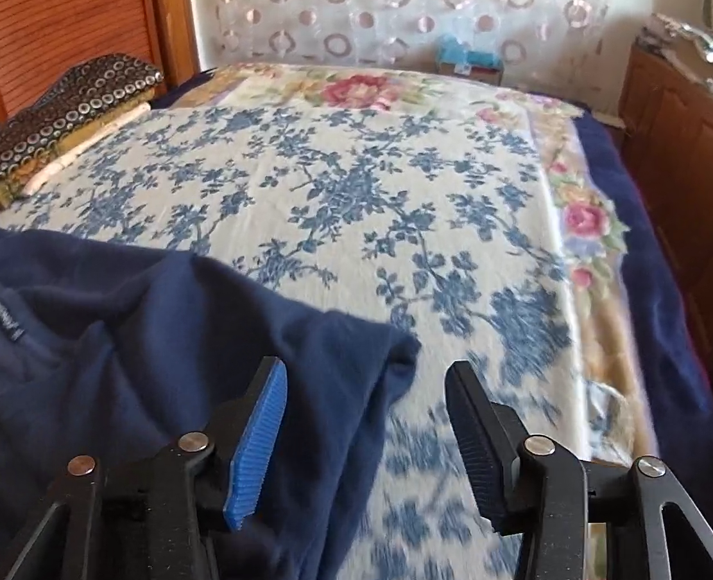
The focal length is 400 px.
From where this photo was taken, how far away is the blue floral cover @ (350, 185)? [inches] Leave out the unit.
12.1
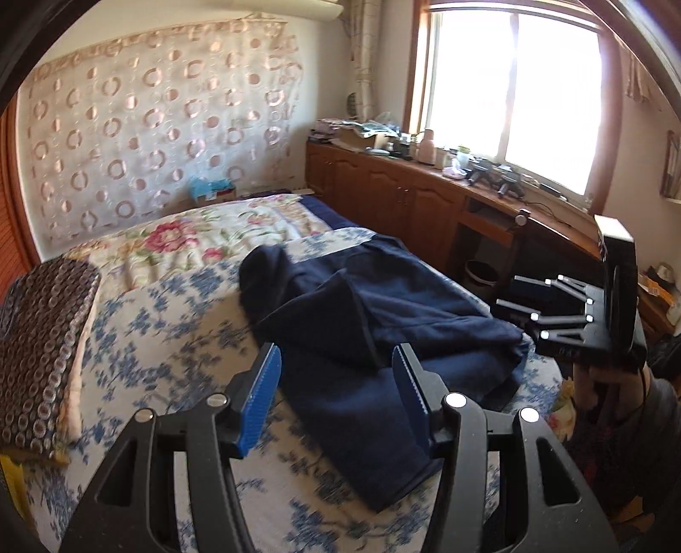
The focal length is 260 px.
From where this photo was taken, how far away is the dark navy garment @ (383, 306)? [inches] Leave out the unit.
12.7
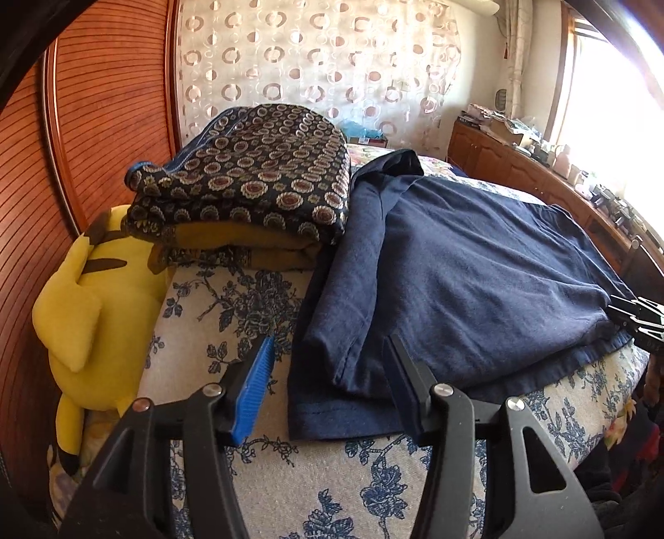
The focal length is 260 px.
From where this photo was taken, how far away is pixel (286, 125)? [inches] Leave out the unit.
11.5
